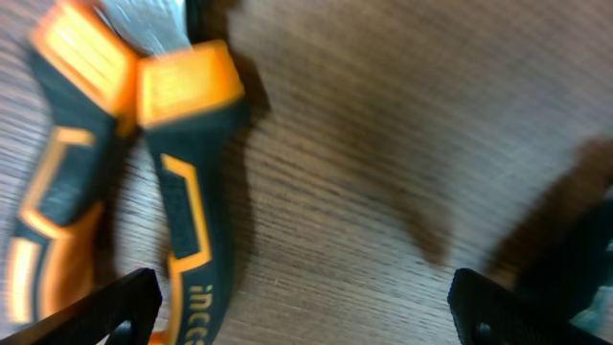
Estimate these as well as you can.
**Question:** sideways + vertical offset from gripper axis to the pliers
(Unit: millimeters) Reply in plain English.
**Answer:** Before approaching the pliers, the arm must first move 37 mm to the left and 60 mm up.

